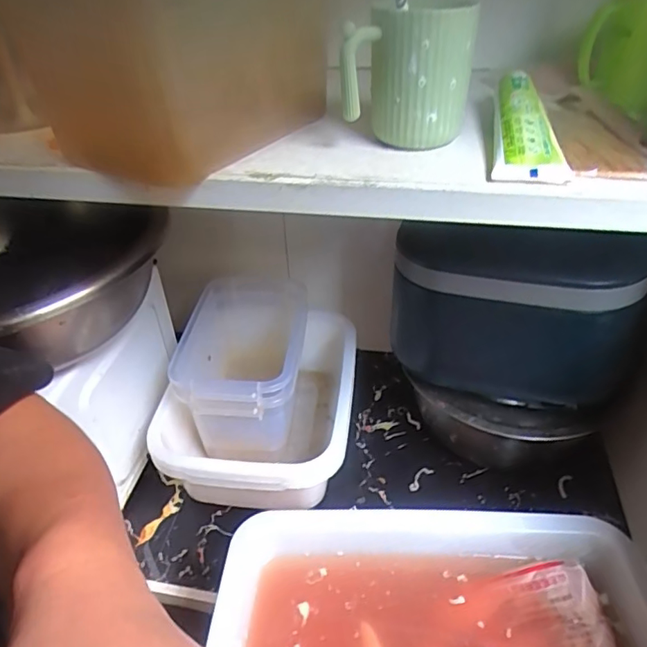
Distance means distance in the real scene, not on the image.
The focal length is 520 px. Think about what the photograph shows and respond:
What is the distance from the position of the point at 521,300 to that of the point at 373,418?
0.333 meters

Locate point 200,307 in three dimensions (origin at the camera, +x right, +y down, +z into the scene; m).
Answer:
(-0.158, -0.021, 0.671)

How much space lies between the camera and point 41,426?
0.984ft

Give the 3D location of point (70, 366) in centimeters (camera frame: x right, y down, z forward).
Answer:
(-25.3, 4.3, 52.1)

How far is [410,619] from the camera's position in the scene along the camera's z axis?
0.472 meters

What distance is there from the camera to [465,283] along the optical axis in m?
0.514

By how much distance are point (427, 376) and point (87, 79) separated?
1.479 ft

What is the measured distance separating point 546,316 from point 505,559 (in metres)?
0.237

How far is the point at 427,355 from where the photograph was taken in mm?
605

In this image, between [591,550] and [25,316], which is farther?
[591,550]

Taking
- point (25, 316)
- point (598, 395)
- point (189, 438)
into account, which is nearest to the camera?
point (25, 316)

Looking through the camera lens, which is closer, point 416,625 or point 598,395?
point 416,625

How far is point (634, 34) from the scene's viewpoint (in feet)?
1.247

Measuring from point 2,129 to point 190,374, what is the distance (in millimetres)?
302

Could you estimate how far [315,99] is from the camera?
1.513 feet

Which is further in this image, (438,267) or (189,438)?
(189,438)

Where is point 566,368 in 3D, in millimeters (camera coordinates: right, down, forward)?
(244, 45, 523)

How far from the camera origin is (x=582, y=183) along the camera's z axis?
1.122ft

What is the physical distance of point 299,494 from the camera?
658 millimetres

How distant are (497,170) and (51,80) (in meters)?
0.339

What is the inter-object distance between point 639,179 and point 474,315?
20.9 cm

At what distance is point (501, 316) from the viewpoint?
1.670 feet

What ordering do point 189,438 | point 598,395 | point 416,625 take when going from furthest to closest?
1. point 189,438
2. point 598,395
3. point 416,625
